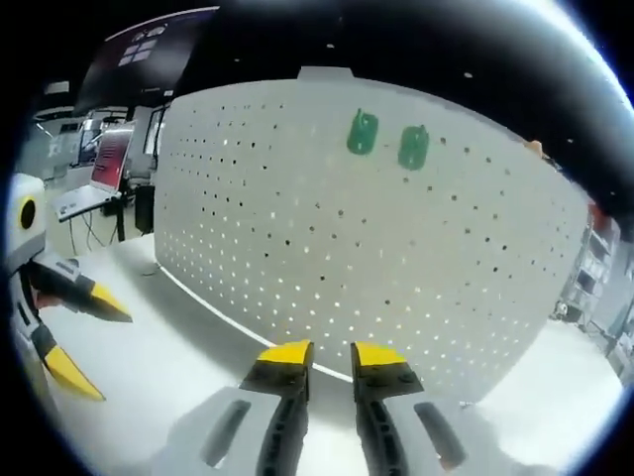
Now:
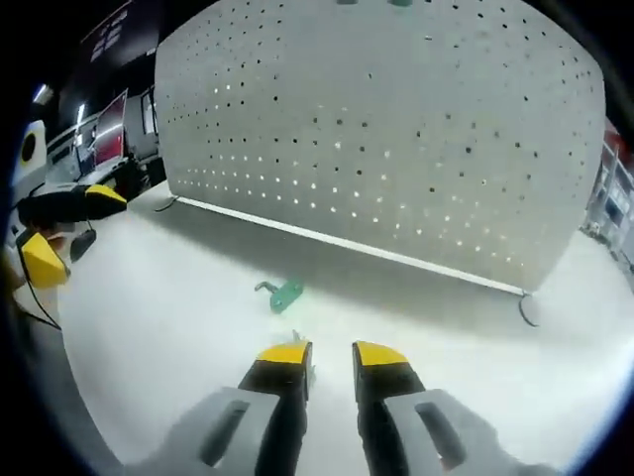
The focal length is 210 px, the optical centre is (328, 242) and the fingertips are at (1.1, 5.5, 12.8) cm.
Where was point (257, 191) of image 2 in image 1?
[240, 292]
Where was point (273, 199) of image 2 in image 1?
[254, 304]
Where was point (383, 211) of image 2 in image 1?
[359, 322]
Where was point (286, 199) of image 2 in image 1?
[267, 307]
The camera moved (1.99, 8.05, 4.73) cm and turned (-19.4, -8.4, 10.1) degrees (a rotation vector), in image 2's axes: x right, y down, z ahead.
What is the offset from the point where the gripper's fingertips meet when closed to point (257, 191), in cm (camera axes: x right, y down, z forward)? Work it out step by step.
Match in image 1: (240, 292)
Lens distortion: too large to triangulate
Depth by eye ≈ 27.5 cm
Right of the camera ≈ -10.0 cm
Down from the camera ≈ -7.1 cm
Offset = (right, down, depth) - fingertips = (-10.0, -7.1, 27.5) - (1.1, 5.5, 12.8) = (-11.1, -12.6, 14.7) cm
Between the fingers? no
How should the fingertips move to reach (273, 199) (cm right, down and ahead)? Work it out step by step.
Match in image 1: (254, 304)
Lens distortion: too large to triangulate
Depth by eye ≈ 27.2 cm
Right of the camera ≈ -7.4 cm
Down from the camera ≈ -5.8 cm
Offset = (right, down, depth) - fingertips = (-7.4, -5.8, 27.2) - (1.1, 5.5, 12.8) = (-8.5, -11.3, 14.4) cm
Between the fingers? no
